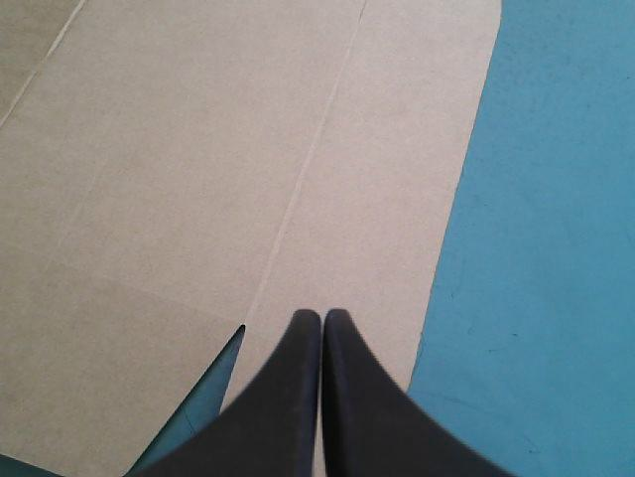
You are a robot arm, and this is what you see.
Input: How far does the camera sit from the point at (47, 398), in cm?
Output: 26.3
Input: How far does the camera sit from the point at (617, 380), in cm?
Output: 29.5
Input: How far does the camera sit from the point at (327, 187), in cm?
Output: 31.6
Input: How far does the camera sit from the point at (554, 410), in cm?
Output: 28.6
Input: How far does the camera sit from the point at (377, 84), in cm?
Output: 34.6
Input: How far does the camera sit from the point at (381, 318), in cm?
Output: 29.3
